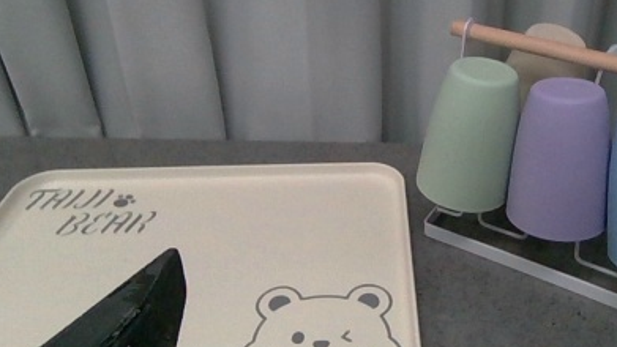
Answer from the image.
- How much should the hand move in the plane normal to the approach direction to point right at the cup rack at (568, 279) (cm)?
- 14.3 centimetres to the right, 29.1 centimetres down
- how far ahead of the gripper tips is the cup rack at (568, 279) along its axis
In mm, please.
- 298 millimetres
